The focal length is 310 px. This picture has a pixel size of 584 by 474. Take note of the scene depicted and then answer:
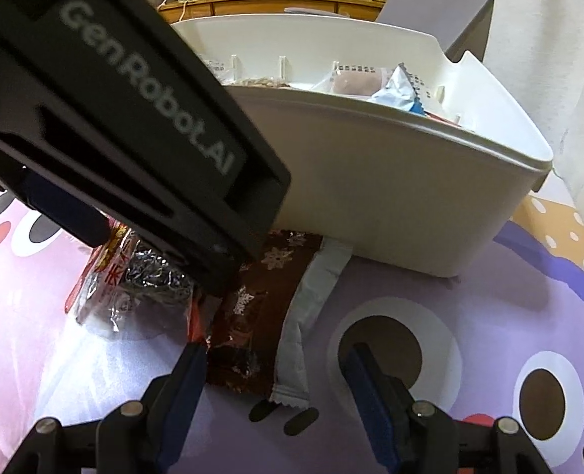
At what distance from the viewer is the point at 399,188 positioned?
0.115 meters

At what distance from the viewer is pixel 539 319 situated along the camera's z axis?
13.6cm

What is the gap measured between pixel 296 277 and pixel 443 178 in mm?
73

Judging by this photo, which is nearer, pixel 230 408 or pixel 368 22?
pixel 230 408

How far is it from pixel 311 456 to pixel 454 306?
0.104 meters

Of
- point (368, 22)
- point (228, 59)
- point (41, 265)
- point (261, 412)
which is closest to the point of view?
point (261, 412)

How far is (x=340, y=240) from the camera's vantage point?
151 mm

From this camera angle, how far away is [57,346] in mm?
122

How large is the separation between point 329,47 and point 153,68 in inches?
12.00

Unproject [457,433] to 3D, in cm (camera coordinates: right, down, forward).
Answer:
(4.5, 5.0, 6.0)

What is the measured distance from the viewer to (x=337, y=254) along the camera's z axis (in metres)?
0.146

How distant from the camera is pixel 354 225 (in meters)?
0.140

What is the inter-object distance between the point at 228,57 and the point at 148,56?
1.115 ft

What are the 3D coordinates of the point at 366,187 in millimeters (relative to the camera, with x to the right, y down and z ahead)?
(30, -20, 120)

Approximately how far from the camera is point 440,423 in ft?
0.213

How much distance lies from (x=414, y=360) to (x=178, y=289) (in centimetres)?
11.1

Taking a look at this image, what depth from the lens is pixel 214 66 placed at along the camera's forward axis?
32.9 cm

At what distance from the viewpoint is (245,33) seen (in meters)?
0.292

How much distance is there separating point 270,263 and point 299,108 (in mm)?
69

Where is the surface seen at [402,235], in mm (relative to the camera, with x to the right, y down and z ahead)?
(51, -1, 135)

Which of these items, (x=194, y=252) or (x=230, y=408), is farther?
(x=230, y=408)

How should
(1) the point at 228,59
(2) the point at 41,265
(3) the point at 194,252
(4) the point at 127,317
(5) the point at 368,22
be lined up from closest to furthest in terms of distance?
(3) the point at 194,252 < (4) the point at 127,317 < (2) the point at 41,265 < (5) the point at 368,22 < (1) the point at 228,59

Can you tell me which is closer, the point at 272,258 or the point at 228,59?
the point at 272,258
